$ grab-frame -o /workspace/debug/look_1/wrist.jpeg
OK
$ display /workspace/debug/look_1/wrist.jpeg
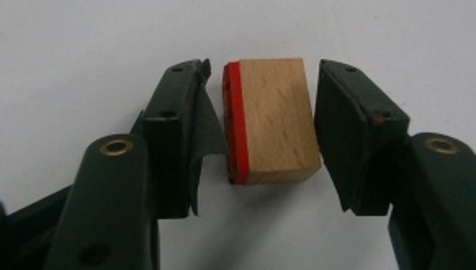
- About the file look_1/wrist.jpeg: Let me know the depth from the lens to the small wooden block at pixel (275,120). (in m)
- About 0.095 m.
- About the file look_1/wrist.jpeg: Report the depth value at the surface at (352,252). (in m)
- About 0.106 m.
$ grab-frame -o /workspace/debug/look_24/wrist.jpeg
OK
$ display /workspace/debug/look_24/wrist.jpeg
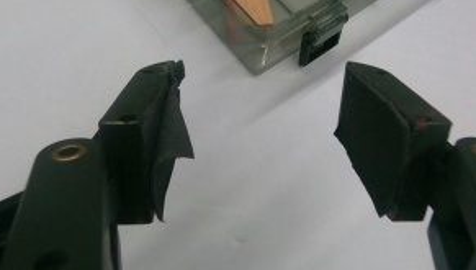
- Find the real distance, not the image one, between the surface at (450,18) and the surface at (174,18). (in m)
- About 0.173 m.
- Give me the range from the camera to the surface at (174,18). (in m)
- About 0.204 m.
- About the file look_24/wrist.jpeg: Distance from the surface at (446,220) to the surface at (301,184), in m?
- About 0.098 m.
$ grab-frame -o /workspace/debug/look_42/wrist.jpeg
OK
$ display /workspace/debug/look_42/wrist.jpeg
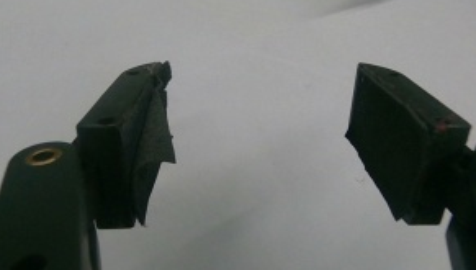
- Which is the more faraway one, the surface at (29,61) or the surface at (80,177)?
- The surface at (29,61).
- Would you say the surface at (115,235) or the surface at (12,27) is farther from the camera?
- The surface at (12,27).
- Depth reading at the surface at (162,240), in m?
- About 0.132 m.
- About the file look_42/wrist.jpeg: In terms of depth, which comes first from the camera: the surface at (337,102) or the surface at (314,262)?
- The surface at (314,262).
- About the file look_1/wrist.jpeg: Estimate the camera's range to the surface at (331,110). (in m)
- About 0.091 m.
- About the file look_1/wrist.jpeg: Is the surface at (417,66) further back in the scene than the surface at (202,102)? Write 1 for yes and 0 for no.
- 1
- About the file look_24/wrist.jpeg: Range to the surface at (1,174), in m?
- About 0.164 m.
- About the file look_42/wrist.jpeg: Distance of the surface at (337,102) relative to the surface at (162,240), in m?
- About 0.105 m.
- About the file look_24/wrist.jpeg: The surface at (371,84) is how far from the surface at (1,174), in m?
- About 0.164 m.
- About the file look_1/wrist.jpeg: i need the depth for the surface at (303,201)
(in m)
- About 0.110 m.
